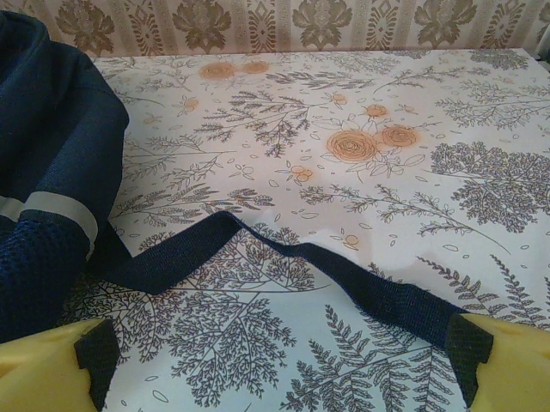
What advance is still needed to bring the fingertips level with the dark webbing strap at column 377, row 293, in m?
0.072
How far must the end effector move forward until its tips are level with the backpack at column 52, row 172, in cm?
8.3
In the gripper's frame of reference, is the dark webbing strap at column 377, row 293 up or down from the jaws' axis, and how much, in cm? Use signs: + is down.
4.6
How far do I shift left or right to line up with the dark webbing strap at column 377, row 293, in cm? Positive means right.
5.3
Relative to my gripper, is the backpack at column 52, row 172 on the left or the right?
left
